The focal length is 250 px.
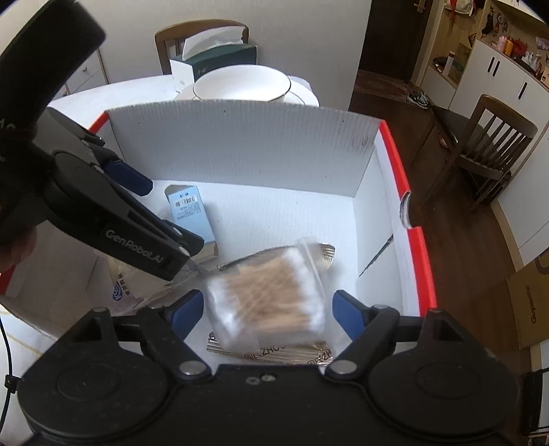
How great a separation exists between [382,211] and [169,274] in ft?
0.524

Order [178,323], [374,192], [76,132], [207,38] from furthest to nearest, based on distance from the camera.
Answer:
1. [207,38]
2. [374,192]
3. [76,132]
4. [178,323]

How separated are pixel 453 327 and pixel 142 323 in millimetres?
109

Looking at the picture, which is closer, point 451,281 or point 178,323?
point 178,323

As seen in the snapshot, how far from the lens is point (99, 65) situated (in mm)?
869

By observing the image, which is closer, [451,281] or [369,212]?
[369,212]

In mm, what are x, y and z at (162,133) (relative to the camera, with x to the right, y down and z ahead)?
(-108, -103, 229)

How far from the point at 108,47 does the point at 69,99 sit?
0.718 m

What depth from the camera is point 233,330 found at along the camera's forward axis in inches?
5.11

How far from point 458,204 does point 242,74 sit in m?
1.600

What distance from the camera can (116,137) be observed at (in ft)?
0.760

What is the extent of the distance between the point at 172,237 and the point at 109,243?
0.158 ft

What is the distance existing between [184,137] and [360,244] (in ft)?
0.671

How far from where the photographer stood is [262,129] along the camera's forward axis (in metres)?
0.222

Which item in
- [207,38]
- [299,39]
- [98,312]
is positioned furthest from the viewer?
[299,39]

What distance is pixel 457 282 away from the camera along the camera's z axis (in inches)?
40.29

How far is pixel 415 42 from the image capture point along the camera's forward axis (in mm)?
1776

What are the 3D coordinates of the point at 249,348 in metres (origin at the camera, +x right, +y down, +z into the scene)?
(-0.011, 0.064, 0.134)

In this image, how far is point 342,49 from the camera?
0.890 metres

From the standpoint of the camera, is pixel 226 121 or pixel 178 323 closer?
pixel 178 323

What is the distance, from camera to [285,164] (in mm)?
254

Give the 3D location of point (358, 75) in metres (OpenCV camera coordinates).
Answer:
(0.898, -1.598, 2.109)

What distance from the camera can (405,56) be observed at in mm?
1947
